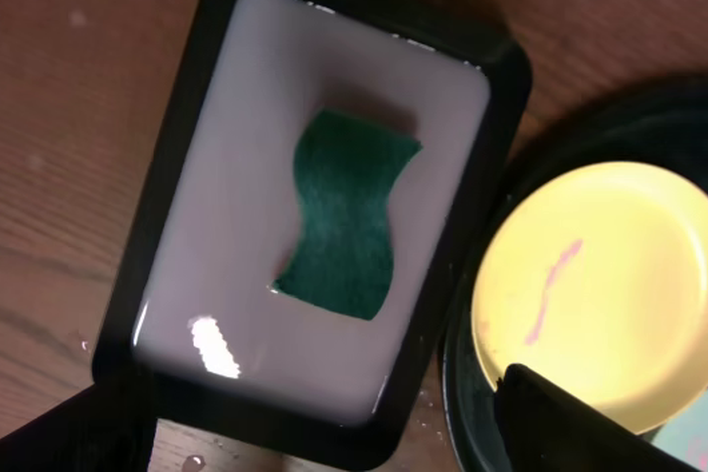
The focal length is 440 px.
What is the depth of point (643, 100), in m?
0.278
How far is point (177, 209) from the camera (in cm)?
27.1
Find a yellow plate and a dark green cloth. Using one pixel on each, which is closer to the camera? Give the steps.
Yellow plate: pixel (608, 293), depth ≈ 29.6 cm
Dark green cloth: pixel (353, 155), depth ≈ 24.9 cm
Comparison: 24.9 < 29.6
Closer: dark green cloth
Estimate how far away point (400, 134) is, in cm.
25.2
